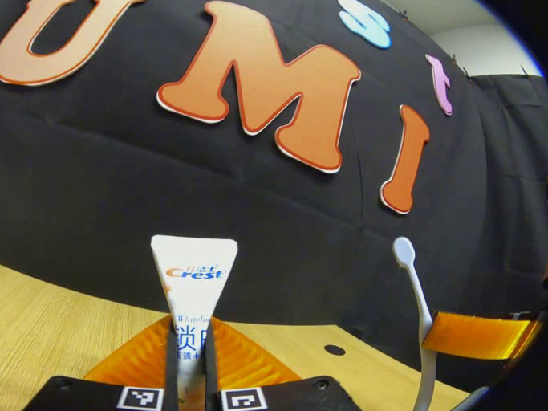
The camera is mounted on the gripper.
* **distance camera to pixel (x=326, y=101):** 20.8 inches.
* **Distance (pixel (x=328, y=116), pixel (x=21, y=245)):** 28.2 inches.
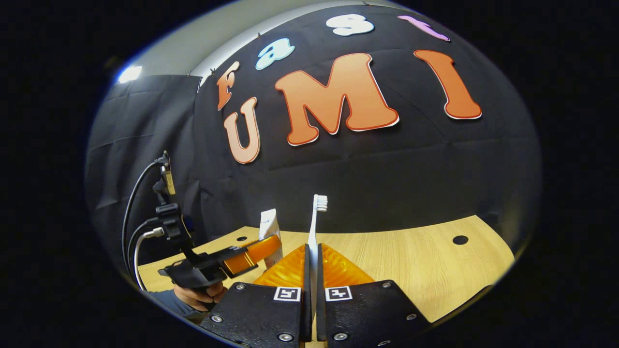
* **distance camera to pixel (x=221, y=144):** 30.6 inches.
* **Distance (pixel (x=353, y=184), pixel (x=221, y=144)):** 29.8 inches.
